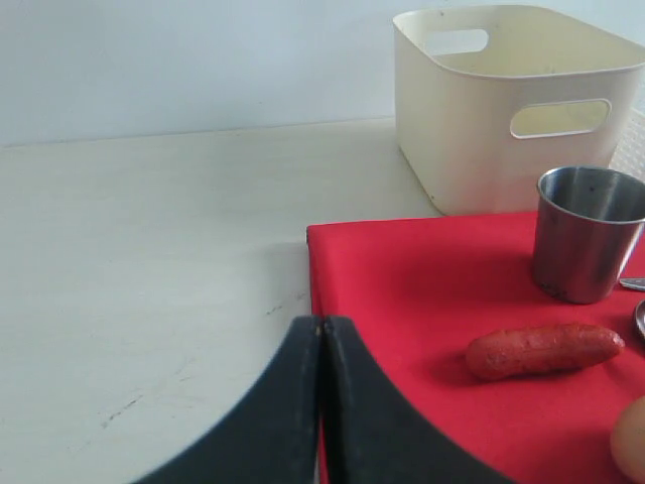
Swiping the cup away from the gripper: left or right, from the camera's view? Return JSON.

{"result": "right"}

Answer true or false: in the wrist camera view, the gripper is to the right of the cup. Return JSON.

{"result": "false"}

